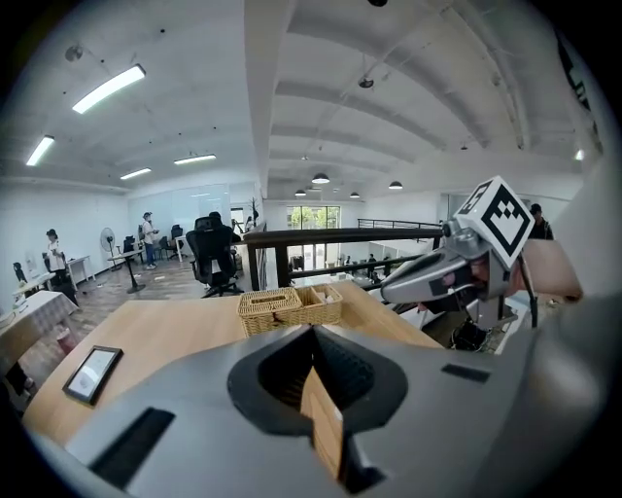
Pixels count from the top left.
**Find the depth of the spot at pixel 219,175. No need to be exact.**
About 14 feet from the camera.

**does the spot at pixel 413,217 exceed 26 feet in distance from the camera
True or false?**
false

**In this picture, how far from the camera is the spot at pixel 350,203? No need to be exact.**
That's 21 feet.

**Work out how far the spot at pixel 288,162 is from the spot at pixel 335,121. No need to be exact.**
Roughly 8 feet.

